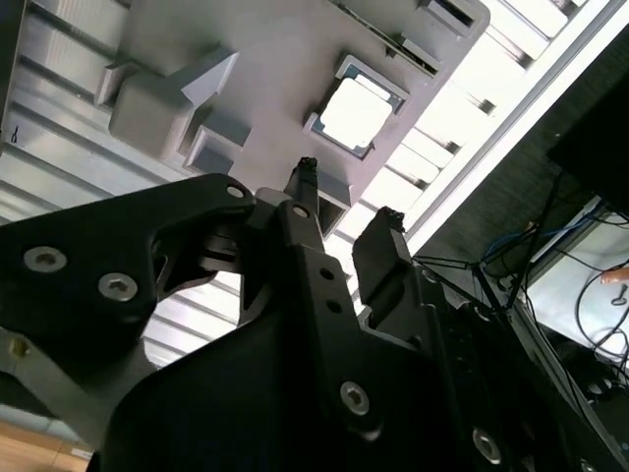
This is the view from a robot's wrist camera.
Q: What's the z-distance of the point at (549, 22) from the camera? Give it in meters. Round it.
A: 0.27 meters
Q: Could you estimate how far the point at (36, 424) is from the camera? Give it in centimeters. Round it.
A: 82 centimeters
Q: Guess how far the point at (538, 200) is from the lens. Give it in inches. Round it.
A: 51 inches
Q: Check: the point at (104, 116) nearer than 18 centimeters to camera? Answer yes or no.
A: No
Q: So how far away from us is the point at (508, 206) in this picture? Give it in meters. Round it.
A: 1.30 meters
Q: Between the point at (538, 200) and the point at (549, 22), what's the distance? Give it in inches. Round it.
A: 46 inches
